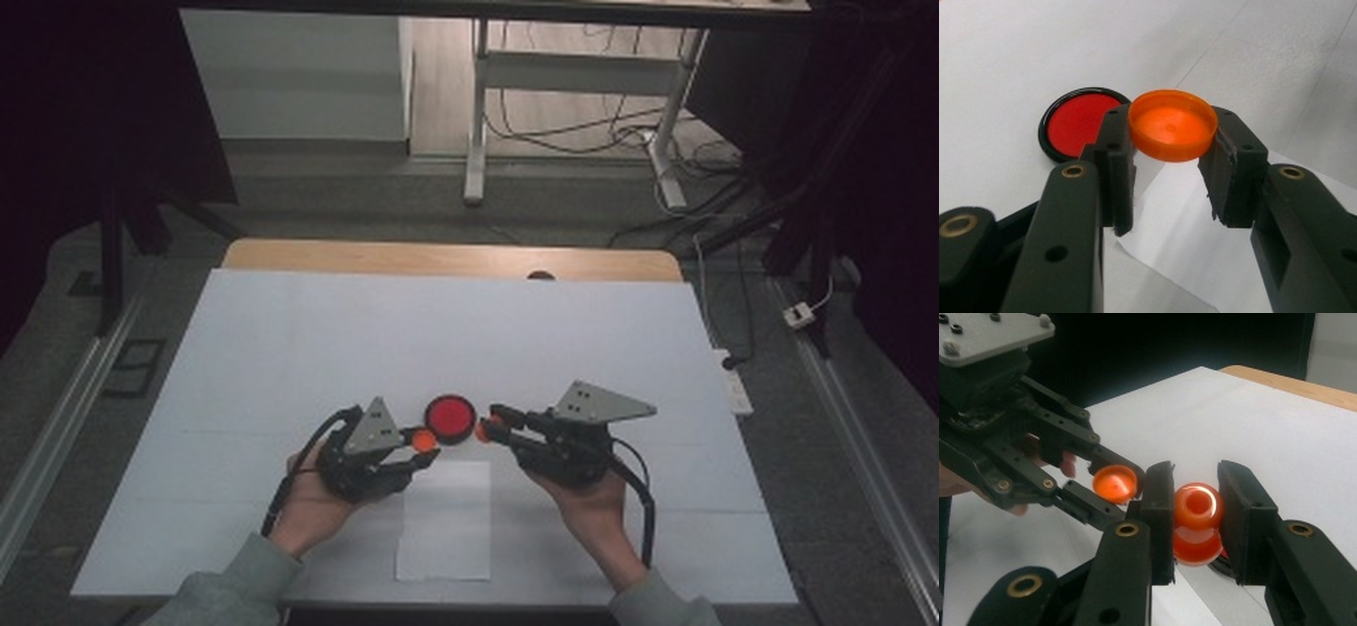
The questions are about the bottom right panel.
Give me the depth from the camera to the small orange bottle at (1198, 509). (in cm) 9.2
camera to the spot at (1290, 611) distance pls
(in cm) 6.1
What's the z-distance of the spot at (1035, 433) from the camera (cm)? 20.0
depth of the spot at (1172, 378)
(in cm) 56.8
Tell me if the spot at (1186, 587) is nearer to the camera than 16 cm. No
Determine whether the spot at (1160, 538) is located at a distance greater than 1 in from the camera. Yes
